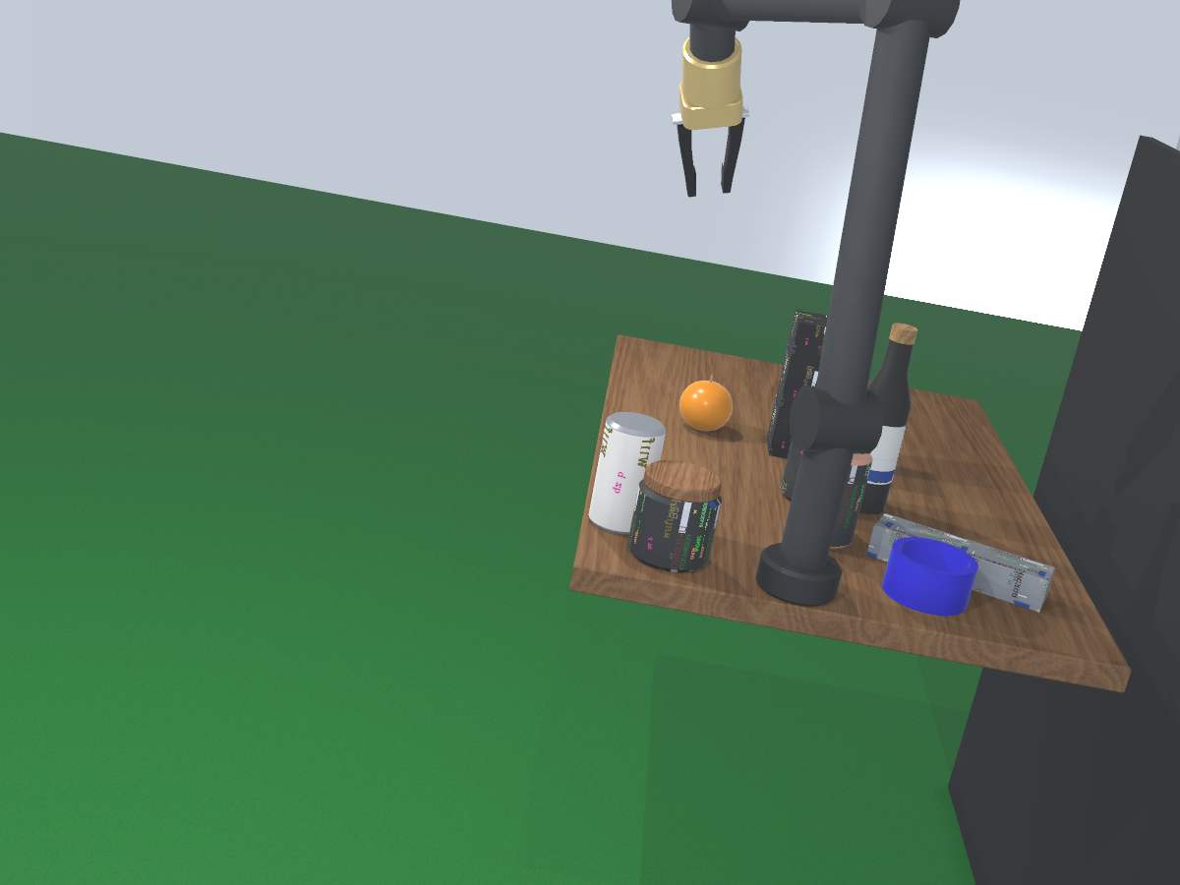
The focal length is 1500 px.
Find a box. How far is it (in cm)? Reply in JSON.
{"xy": [992, 563], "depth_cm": 164.8}
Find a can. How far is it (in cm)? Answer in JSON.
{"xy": [623, 468], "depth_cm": 161.5}
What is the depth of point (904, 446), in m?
2.10
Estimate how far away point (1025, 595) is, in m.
1.64
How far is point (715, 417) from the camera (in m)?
1.99
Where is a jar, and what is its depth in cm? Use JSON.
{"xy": [675, 516], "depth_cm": 154.7}
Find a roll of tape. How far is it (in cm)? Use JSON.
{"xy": [928, 582], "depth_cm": 157.6}
